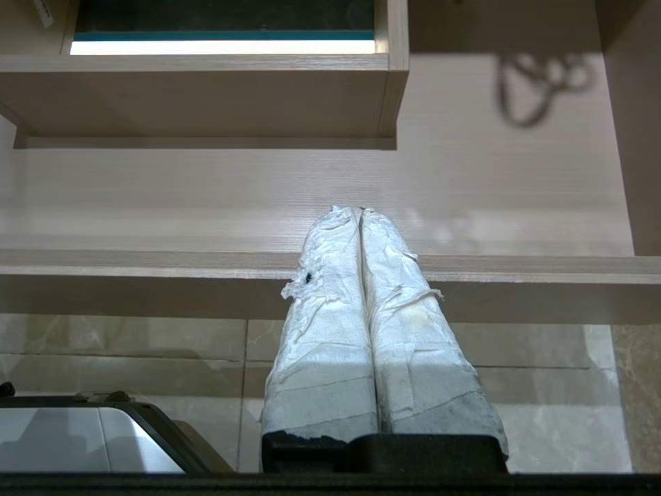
between point [193, 423] and the drawer at [151, 200] which is further from camera
1. point [193, 423]
2. the drawer at [151, 200]
-> 1. point [193, 423]
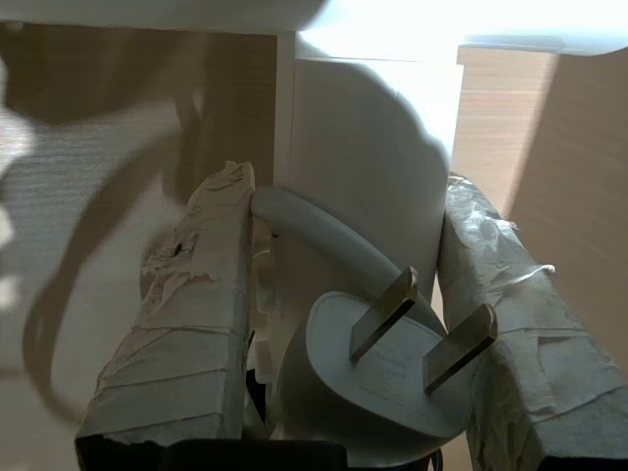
between point [462, 217] and point [532, 66] which is further from camera
1. point [532, 66]
2. point [462, 217]
-> 1. point [532, 66]
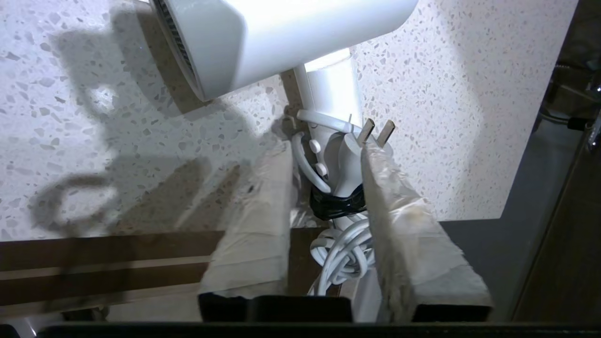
between point [153, 218] and point [43, 84] which is further from camera
1. point [43, 84]
2. point [153, 218]
-> 2. point [153, 218]
